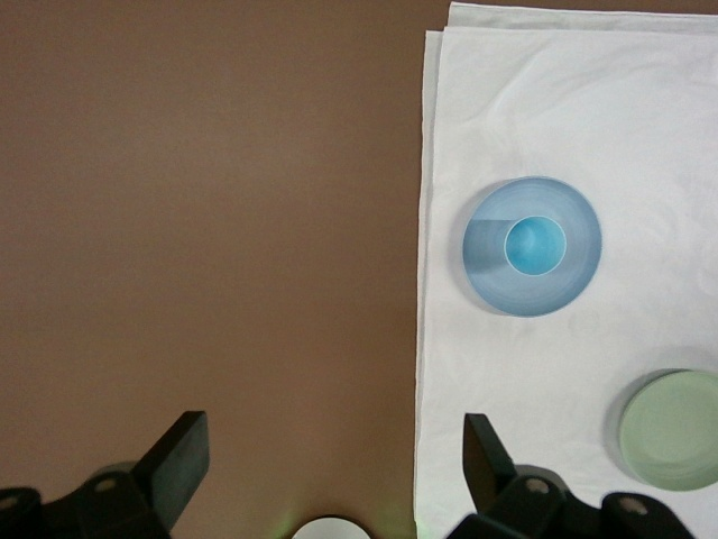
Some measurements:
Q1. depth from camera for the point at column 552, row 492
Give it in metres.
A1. 0.101 metres.

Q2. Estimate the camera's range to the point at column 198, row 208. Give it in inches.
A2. 24.6 inches.

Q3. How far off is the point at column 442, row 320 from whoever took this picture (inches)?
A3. 25.5 inches.

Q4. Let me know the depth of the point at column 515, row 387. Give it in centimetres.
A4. 66.3 centimetres.

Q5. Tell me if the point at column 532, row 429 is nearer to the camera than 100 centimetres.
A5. Yep.

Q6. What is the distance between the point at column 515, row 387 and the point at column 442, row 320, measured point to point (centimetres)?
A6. 15.7 centimetres.

